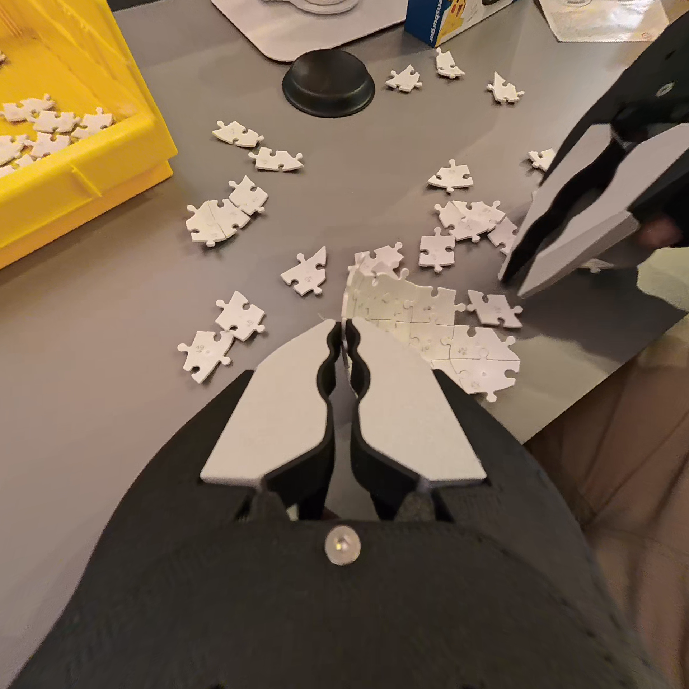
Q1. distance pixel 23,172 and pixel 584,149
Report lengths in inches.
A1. 13.3 in.

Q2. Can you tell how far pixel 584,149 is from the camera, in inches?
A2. 7.0 in.

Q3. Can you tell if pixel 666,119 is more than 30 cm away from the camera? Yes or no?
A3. No.

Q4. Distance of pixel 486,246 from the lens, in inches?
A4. 9.0 in.

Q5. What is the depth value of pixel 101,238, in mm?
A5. 219 mm.

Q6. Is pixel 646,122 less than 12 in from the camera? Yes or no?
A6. Yes.

